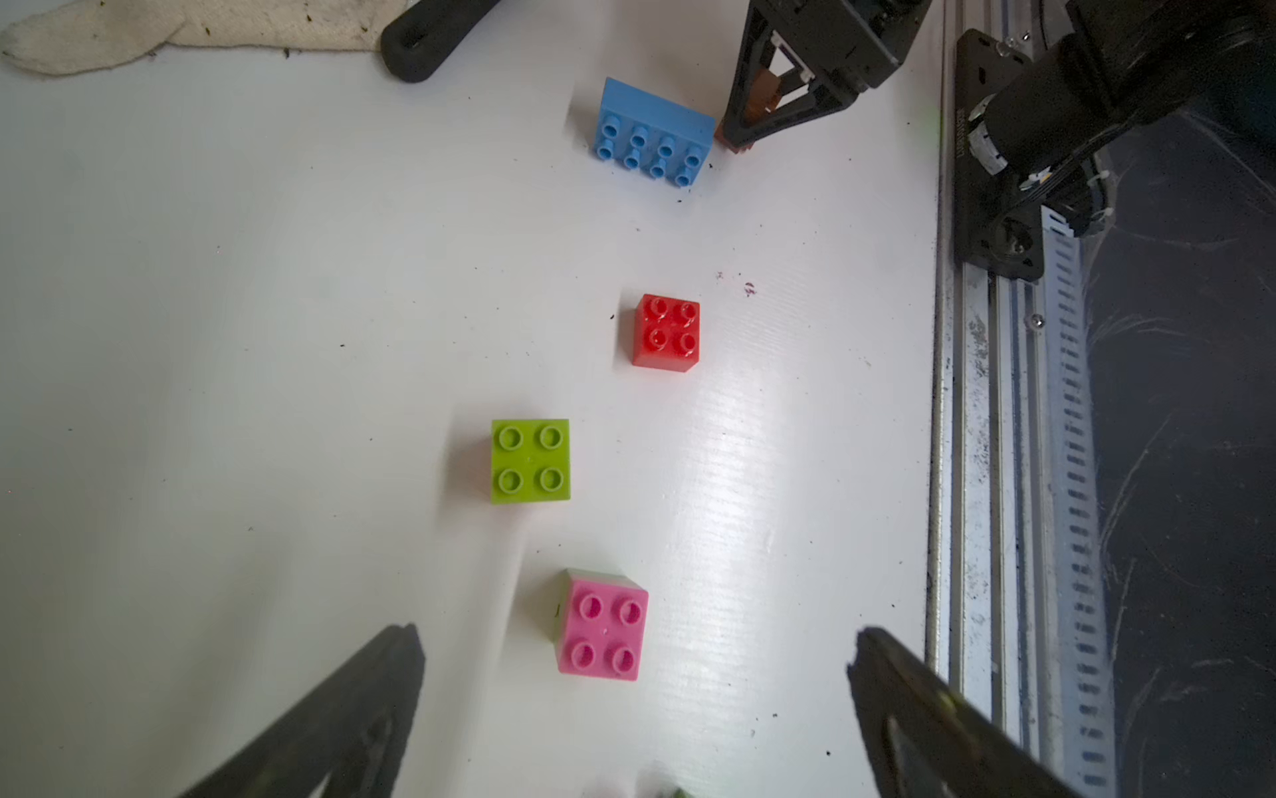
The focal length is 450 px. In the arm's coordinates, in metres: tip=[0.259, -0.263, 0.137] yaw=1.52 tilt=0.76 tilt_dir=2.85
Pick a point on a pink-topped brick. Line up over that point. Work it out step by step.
Pink-topped brick: at (605, 625)
Where the gripper would land: (587, 593)
Offset right in the image ≈ 0.008 m
Offset up in the image ≈ -0.012 m
Image right, in the arm's axes = (cos(yaw), sin(yaw)) = (cos(1.52), sin(1.52)) = (0.051, 0.999)
Image up, in the arm's axes = (-sin(yaw), cos(yaw)) = (-0.999, 0.051)
Move = offset right × image right + offset up × image up = 0.008 × (0.051, 0.999) + (-0.012) × (-0.999, 0.051) = (0.012, 0.007) m
New position = tip + move = (0.259, -0.263) + (0.012, 0.007) = (0.271, -0.256) m
Length of the move = √(0.012² + 0.007²) = 0.014 m
Already lined up (within 0.02 m)? 0.014 < 0.02, so yes
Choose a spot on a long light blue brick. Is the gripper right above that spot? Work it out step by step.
Long light blue brick: at (652, 135)
Where the gripper would land: (587, 593)
Offset right in the image ≈ 0.030 m
Offset up in the image ≈ 0.217 m
Image right, in the arm's axes = (cos(yaw), sin(yaw)) = (cos(1.52), sin(1.52)) = (0.051, 0.999)
Image up, in the arm's axes = (-sin(yaw), cos(yaw)) = (-0.999, 0.051)
Move = offset right × image right + offset up × image up = 0.030 × (0.051, 0.999) + 0.217 × (-0.999, 0.051) = (-0.215, 0.041) m
New position = tip + move = (0.259, -0.263) + (-0.215, 0.041) = (0.044, -0.222) m
Length of the move = √((-0.215)² + 0.041²) = 0.219 m
Lined up (within 0.02 m)? 0.219 ≥ 0.02, so no
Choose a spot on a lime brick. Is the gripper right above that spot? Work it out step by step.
Lime brick: at (530, 462)
Where the gripper would land: (587, 593)
Offset right in the image ≈ -0.025 m
Offset up in the image ≈ 0.047 m
Image right, in the arm's axes = (cos(yaw), sin(yaw)) = (cos(1.52), sin(1.52)) = (0.051, 0.999)
Image up, in the arm's axes = (-sin(yaw), cos(yaw)) = (-0.999, 0.051)
Move = offset right × image right + offset up × image up = -0.025 × (0.051, 0.999) + 0.047 × (-0.999, 0.051) = (-0.048, -0.023) m
New position = tip + move = (0.259, -0.263) + (-0.048, -0.023) = (0.211, -0.286) m
Length of the move = √((-0.048)² + (-0.023)²) = 0.053 m
Lined up (within 0.02 m)? 0.053 ≥ 0.02, so no
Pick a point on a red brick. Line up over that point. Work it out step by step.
Red brick: at (667, 332)
Where the gripper would land: (587, 593)
Offset right in the image ≈ 0.039 m
Offset up in the image ≈ 0.113 m
Image right, in the arm's axes = (cos(yaw), sin(yaw)) = (cos(1.52), sin(1.52)) = (0.051, 0.999)
Image up, in the arm's axes = (-sin(yaw), cos(yaw)) = (-0.999, 0.051)
Move = offset right × image right + offset up × image up = 0.039 × (0.051, 0.999) + 0.113 × (-0.999, 0.051) = (-0.111, 0.045) m
New position = tip + move = (0.259, -0.263) + (-0.111, 0.045) = (0.148, -0.218) m
Length of the move = √((-0.111)² + 0.045²) = 0.120 m
Already lined up (within 0.02 m)? 0.120 ≥ 0.02, so no
